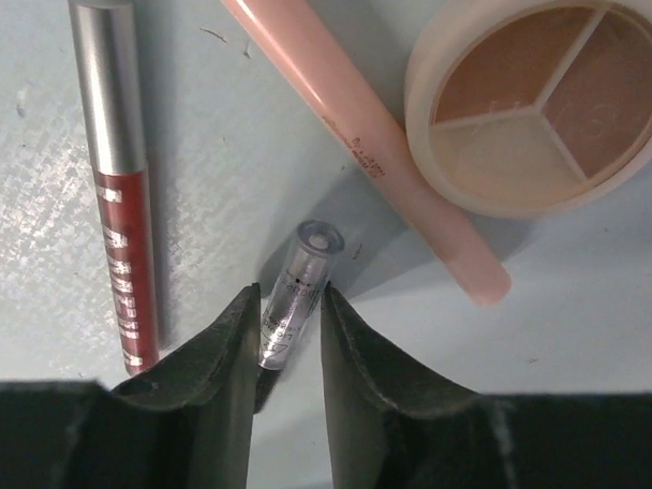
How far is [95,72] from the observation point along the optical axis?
97 mm

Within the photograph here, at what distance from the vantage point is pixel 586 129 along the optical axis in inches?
3.70

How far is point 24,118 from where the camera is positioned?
0.383 ft

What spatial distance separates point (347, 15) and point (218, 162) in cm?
4.9

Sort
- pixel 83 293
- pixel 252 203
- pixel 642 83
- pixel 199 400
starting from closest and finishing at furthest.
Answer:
pixel 199 400
pixel 642 83
pixel 252 203
pixel 83 293

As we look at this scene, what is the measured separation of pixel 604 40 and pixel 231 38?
0.237 feet

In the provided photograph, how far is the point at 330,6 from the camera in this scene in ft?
0.311

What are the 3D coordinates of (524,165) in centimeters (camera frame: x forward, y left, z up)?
(10.0, -4.2, 1.7)

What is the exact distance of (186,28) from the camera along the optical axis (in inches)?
3.92

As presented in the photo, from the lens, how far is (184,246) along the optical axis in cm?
14.2

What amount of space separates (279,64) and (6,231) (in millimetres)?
112

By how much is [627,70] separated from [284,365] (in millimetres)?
126

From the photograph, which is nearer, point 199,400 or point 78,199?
point 199,400

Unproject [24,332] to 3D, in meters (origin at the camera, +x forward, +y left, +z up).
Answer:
(0.181, 0.124, -0.037)

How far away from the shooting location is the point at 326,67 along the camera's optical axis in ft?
0.310

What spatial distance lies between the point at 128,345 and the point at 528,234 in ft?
0.439

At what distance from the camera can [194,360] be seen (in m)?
0.084

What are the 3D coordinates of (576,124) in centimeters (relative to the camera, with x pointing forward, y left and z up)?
(9.4, -4.9, 2.4)

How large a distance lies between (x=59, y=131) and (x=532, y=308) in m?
0.146

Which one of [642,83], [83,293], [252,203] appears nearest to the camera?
[642,83]

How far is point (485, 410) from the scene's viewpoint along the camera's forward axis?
3.3 centimetres

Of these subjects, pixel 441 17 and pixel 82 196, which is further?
pixel 82 196

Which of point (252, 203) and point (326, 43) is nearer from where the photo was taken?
point (326, 43)
